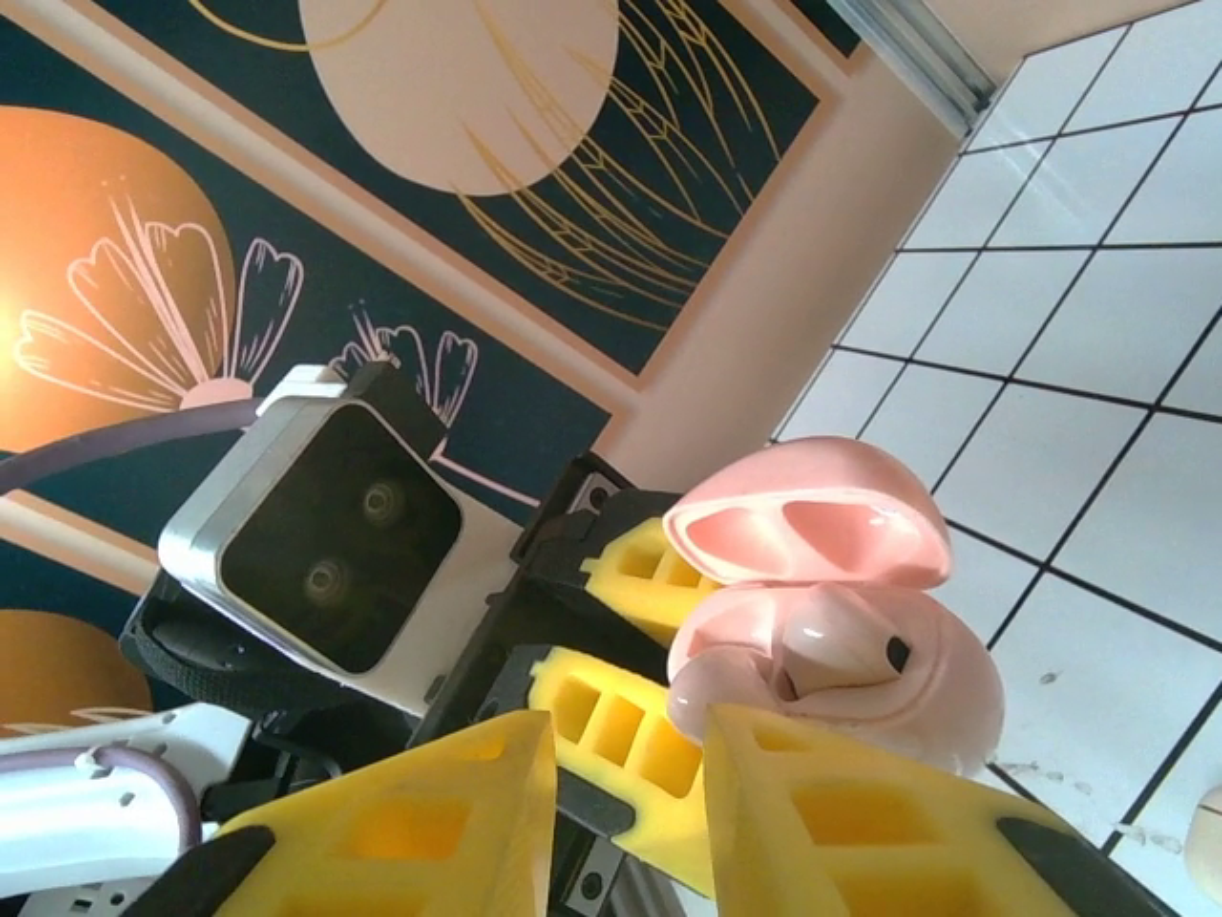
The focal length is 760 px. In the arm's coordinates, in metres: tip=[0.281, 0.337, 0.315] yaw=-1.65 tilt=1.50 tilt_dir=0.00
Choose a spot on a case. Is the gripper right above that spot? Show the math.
Case: at (869, 669)
Going straight down, the gripper lands: below the picture
Error right in the picture ~ 0.022 m
Error up in the picture ~ 0.010 m
Picture right, in the arm's axes = (cos(yaw), sin(yaw)) = (cos(-1.65), sin(-1.65)) = (-0.079, -0.997)
Picture up, in the arm's axes = (-sin(yaw), cos(yaw)) = (0.997, -0.079)
Move = error right * picture right + error up * picture up = 0.022 * (-0.079, -0.997) + 0.010 * (0.997, -0.079) = (0.008, -0.023) m
Goal = tip + move = (0.281, 0.337) + (0.008, -0.023) = (0.289, 0.314) m
Distance to move = sqrt(0.008**2 + (-0.023)**2) = 0.024 m
Lined up (within 0.02 m)? 0.024 >= 0.02, so no
